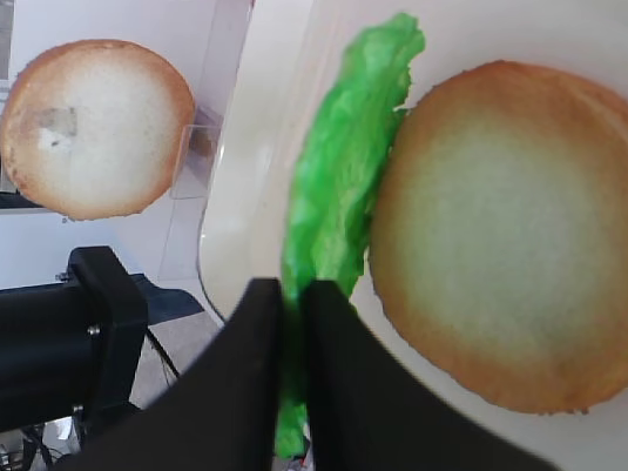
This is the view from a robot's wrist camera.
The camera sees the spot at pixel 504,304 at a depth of 16.6 cm.
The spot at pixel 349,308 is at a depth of 10.5 cm.
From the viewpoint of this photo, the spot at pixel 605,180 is 14.3 cm away.
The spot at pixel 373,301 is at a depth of 22.7 cm.
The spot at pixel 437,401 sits 7.6 cm from the camera.
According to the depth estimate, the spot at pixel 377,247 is 20.2 cm from the camera.
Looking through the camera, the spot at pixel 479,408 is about 19.5 cm away.
